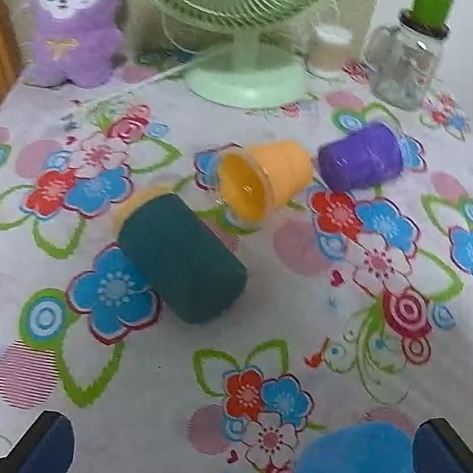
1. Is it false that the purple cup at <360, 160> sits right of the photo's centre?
No.
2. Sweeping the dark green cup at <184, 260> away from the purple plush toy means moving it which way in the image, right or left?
Right.
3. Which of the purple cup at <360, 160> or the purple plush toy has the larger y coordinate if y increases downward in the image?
The purple cup.
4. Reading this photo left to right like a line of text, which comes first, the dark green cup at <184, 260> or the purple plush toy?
The purple plush toy.
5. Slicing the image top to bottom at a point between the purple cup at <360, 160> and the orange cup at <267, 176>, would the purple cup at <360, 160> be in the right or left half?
Right.
